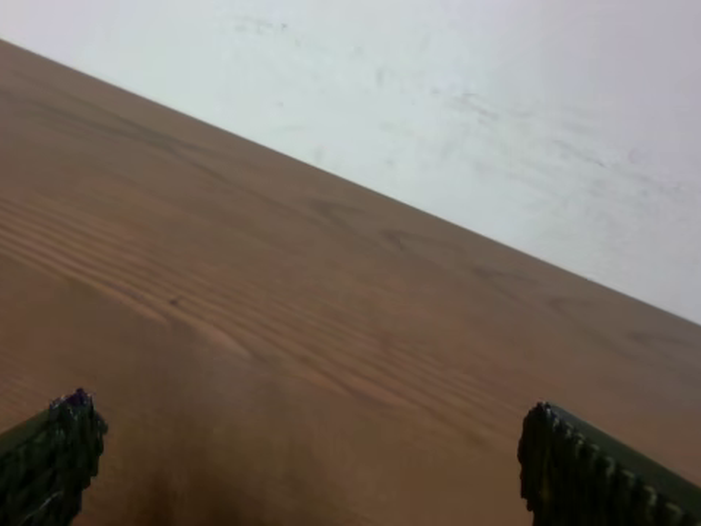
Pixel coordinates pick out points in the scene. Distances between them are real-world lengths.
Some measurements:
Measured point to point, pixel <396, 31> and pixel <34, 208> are 16 in apart.
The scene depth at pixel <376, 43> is 21 in.
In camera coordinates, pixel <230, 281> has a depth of 15 in.
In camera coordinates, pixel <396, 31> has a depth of 20 in.
